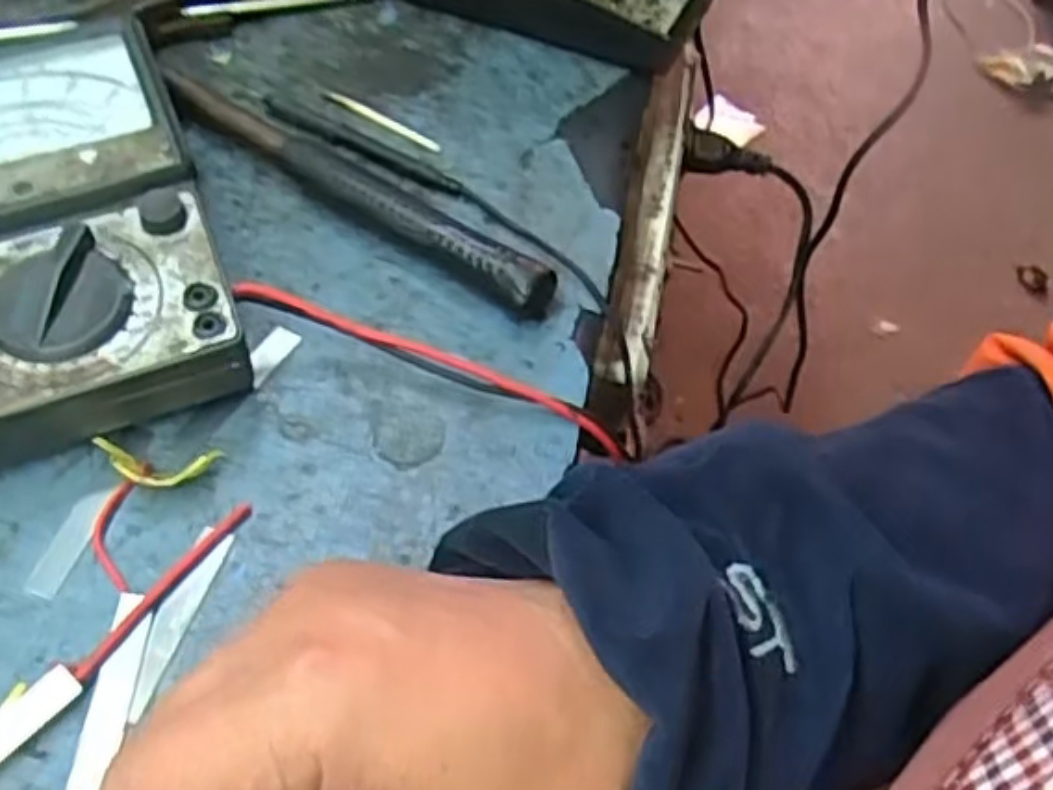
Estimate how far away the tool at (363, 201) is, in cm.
42.4
